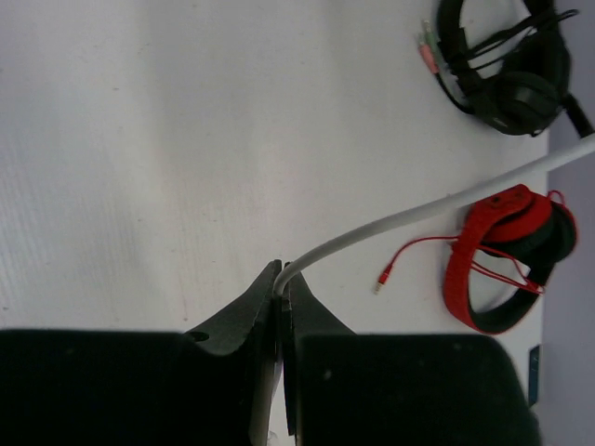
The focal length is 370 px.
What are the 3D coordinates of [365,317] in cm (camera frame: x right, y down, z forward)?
(7.5, 9.7, 39.9)

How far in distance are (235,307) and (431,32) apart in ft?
1.340

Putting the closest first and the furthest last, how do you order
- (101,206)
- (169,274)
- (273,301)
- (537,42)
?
1. (273,301)
2. (101,206)
3. (169,274)
4. (537,42)

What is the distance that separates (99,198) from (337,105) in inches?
8.80

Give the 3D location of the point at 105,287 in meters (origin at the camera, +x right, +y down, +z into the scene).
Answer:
(-0.144, 0.044, 0.270)

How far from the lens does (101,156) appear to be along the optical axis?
260mm

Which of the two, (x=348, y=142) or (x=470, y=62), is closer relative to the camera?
(x=348, y=142)

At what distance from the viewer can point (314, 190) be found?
348 millimetres

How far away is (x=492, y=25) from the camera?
44.0 cm

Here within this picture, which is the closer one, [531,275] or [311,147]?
[311,147]

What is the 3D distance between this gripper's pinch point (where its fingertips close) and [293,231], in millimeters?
194

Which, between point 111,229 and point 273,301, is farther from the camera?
point 111,229

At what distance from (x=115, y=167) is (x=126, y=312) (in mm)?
111

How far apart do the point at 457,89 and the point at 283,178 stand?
0.247 m

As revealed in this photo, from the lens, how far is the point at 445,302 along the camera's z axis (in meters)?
0.453

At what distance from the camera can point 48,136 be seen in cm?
24.3

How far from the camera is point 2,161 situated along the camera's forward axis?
23.3 centimetres

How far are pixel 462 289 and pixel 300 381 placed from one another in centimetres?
43.5

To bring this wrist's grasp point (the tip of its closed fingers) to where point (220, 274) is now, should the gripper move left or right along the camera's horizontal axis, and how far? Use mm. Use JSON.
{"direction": "left", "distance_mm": 60}

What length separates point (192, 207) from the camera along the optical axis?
295 millimetres

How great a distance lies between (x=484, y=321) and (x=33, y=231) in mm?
488

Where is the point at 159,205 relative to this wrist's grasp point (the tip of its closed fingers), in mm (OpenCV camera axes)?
(-101, -34, 133)

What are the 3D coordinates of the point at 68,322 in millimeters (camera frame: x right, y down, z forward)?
(-166, 69, 261)

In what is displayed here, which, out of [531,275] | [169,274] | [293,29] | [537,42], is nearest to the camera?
[169,274]

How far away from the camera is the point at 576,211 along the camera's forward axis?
519mm

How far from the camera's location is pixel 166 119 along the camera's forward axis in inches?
10.94

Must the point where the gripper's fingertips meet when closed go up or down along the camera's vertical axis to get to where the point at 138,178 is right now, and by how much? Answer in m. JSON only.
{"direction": "up", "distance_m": 0.054}
